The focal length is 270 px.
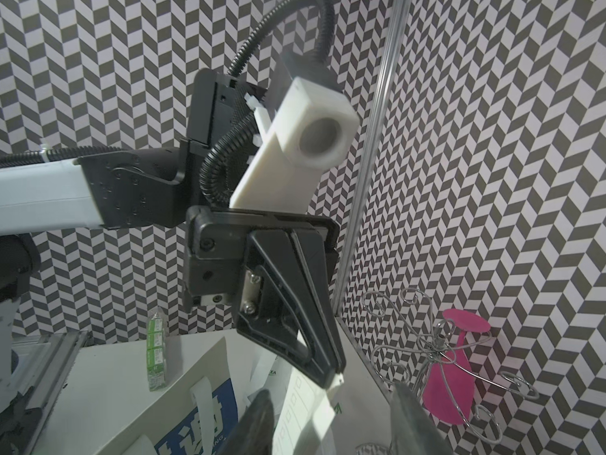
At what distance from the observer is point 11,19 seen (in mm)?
522

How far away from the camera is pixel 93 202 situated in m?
0.245

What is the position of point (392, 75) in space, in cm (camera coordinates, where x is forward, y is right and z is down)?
(74.5, 24.2, -37.9)

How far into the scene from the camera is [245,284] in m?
0.162

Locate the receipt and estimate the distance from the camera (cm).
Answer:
(298, 415), 13.9 cm

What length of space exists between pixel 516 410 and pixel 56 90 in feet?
3.217

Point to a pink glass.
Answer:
(450, 371)

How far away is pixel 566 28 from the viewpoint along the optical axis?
1.293 feet

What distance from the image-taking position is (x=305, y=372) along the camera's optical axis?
127 millimetres

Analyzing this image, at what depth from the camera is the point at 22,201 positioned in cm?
25.9

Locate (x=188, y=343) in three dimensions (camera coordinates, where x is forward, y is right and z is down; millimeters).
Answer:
(744, -312, 300)

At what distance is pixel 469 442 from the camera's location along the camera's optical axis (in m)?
0.469

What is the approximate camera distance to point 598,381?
0.319 metres

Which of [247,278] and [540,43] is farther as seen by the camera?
[540,43]

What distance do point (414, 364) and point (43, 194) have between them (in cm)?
68.7

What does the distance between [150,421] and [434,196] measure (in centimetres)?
60.9

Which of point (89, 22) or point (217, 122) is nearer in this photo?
point (217, 122)

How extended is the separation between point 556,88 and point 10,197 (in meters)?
0.674
